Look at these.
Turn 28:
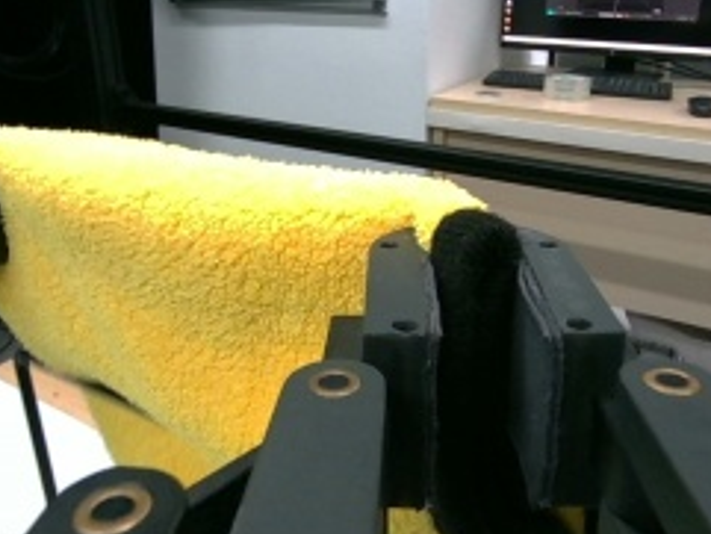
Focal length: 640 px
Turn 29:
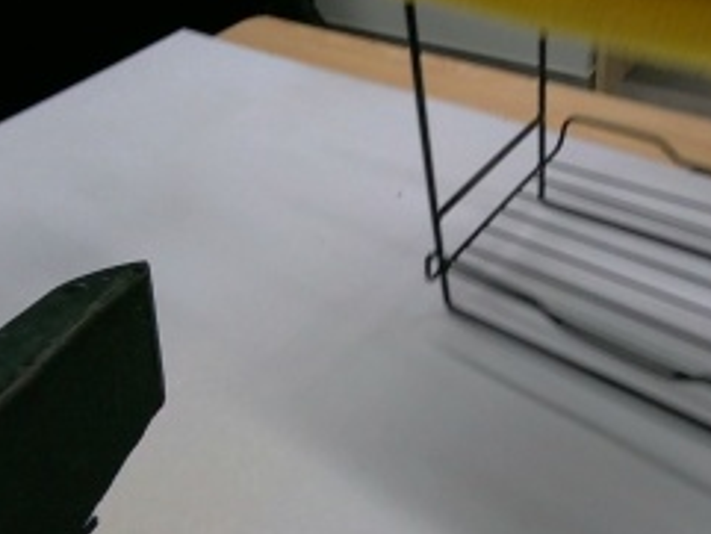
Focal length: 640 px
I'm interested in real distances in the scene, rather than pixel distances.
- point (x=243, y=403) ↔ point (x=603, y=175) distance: 0.26m
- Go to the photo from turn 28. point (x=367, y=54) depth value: 1.42m
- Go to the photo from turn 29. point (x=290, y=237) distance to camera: 0.41m
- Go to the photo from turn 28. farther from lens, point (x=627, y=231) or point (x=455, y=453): point (x=627, y=231)
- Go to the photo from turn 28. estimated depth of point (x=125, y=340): 0.15m
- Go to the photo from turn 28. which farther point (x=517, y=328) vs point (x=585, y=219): point (x=585, y=219)
